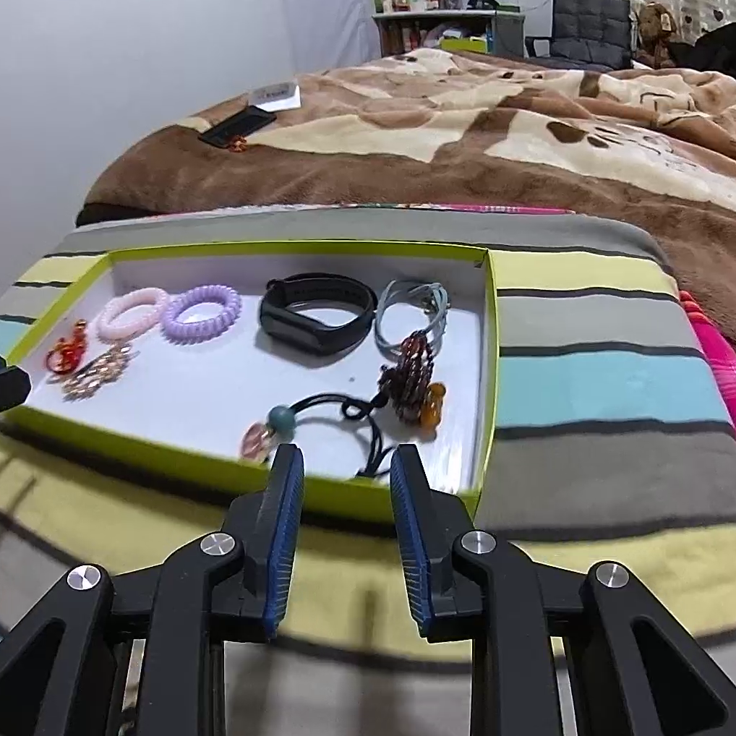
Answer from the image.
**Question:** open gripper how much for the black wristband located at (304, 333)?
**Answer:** 6.4 cm.

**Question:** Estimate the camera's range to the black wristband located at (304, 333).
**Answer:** 22.5 cm.

